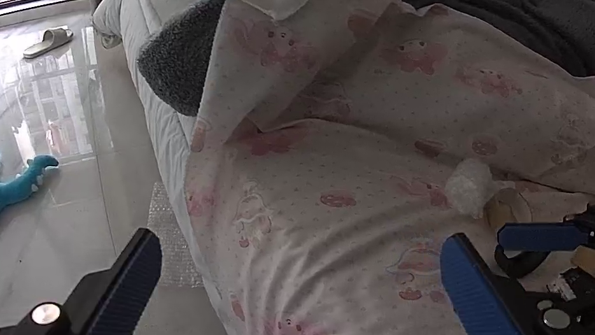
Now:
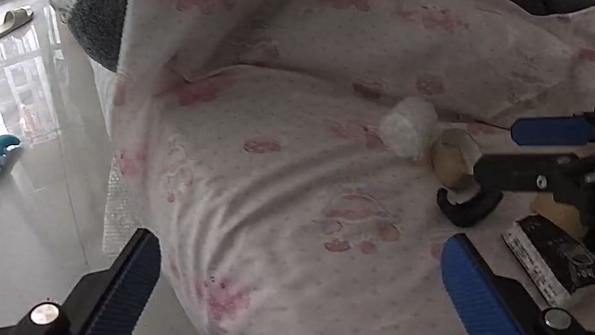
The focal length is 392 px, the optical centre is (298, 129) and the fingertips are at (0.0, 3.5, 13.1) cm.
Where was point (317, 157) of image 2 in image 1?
[388, 213]
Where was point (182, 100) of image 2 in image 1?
[255, 150]
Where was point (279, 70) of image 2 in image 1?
[348, 125]
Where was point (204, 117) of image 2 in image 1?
[279, 168]
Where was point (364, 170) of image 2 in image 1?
[431, 226]
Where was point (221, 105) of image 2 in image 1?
[294, 157]
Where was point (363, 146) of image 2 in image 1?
[428, 203]
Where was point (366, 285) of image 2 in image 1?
[437, 329]
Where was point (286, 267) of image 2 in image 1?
[364, 313]
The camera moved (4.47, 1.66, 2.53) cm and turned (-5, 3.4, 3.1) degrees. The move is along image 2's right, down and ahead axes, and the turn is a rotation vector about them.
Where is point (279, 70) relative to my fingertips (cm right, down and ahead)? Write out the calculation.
Match in image 1: (348, 125)
Lens distortion: small
Without the rotation = (348, 125) rotated by (5, -3.4, -3.1) degrees = (323, 89)
Shift in x = 323 - 279 = 44 px
Pixels from centre = 323 - 298 = 25 px
Depth = (focal length * move right - pixels from centre * move ahead) / shift = (392 * 4.47 - 25 * 2.53) / 44 = (1752.24 - 63.25) / 44 = 1688.99 / 44 = 38.4 cm
Right of the camera = (x - centre x) * depth / focal length = (279 - 298) * 38.4 / 392 = -1.9 cm
Down from the camera = (y - centre y) * depth / focal length = (70 - 129) * 38.4 / 392 = -5.8 cm
From the fingertips = (right, down, depth) - fingertips = (-1.9, -5.8, 38.4) - (0.0, 3.5, 13.1) = (-1.9, -9.3, 25.3) cm
If I closed now, would that point be between the fingertips? no
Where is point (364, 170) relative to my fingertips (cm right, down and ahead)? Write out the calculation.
Match in image 1: (431, 226)
Lens distortion: too large to triangulate
Estimated depth: about 28.9 cm
Right of the camera = (x - centre x) * depth / focal length = (364 - 298) * 28.9 / 392 = 4.9 cm
Down from the camera = (y - centre y) * depth / focal length = (170 - 129) * 28.9 / 392 = 3.0 cm
From the fingertips = (right, down, depth) - fingertips = (4.9, 3.0, 28.9) - (0.0, 3.5, 13.1) = (4.9, -0.5, 15.8) cm
If I closed now, would that point be between the fingertips? no
